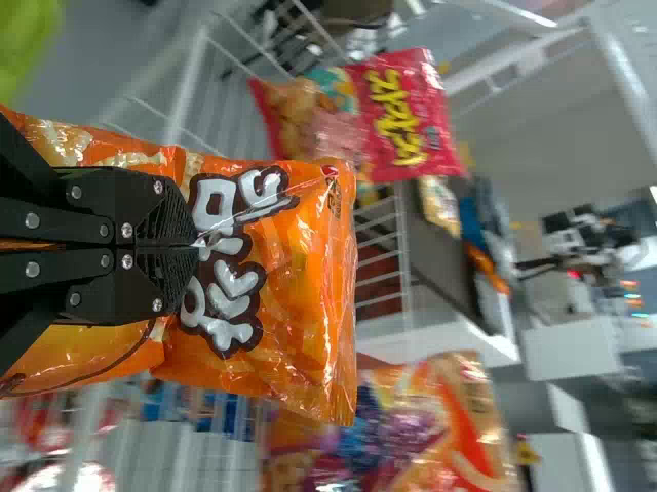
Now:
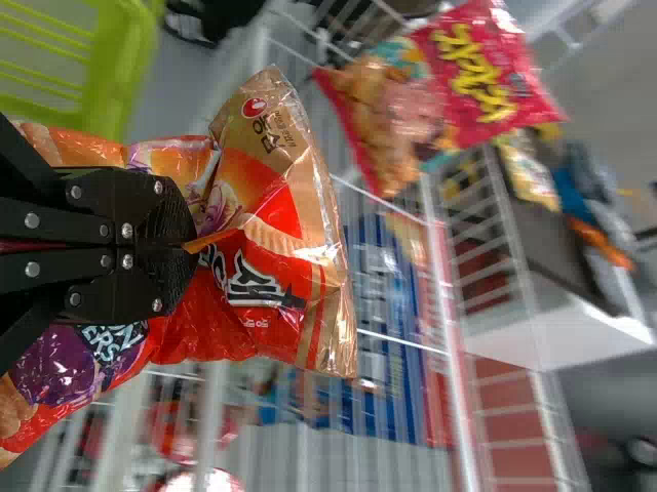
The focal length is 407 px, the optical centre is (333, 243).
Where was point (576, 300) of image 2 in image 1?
[460, 317]
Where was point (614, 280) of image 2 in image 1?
[495, 304]
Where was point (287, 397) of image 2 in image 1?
[173, 397]
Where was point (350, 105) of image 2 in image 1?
[280, 122]
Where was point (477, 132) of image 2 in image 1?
[390, 173]
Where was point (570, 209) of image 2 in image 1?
[468, 236]
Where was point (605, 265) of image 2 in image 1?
[489, 290]
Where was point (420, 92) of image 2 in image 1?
[346, 125]
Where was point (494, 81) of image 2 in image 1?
[412, 129]
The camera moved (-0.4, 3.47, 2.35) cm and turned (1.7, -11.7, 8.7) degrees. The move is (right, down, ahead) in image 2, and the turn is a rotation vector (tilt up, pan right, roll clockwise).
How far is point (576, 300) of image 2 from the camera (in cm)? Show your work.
Same point in image 1: (460, 317)
Lens distortion: small
Corrected for the turn = (460, 317) rotated by (-1.7, 11.7, -8.7) degrees = (572, 308)
Shift in y = 308 - 300 = 8 px, too small to triangulate
Estimated depth ≈ 149.9 cm
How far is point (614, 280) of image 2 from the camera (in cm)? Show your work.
Same point in image 1: (495, 304)
Lens distortion: small
Corrected for the turn = (495, 304) rotated by (-1.7, 11.7, -8.7) degrees = (612, 289)
Shift in y = 289 - 280 = 9 px, too small to triangulate
Estimated depth ≈ 135.6 cm
